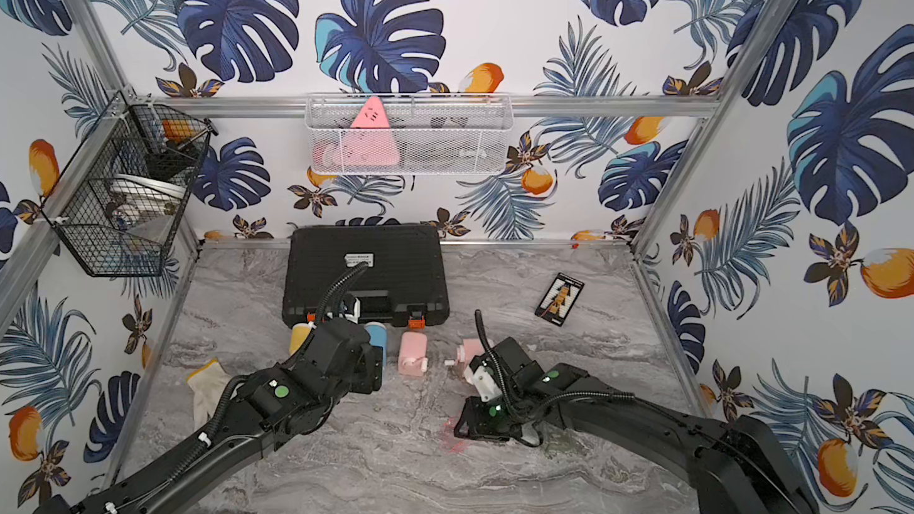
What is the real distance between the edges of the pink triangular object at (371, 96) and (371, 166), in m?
0.132
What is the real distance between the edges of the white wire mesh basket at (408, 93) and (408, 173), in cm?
16.4
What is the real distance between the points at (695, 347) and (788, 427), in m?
0.280
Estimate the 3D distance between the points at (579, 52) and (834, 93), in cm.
39.4
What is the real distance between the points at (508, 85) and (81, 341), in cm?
94.2
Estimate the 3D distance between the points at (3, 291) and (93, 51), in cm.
48.9
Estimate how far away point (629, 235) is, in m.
1.275
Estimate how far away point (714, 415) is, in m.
0.989
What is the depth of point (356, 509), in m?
0.833
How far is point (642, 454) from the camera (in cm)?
53.2
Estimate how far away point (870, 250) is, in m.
0.654
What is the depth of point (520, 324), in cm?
108.5
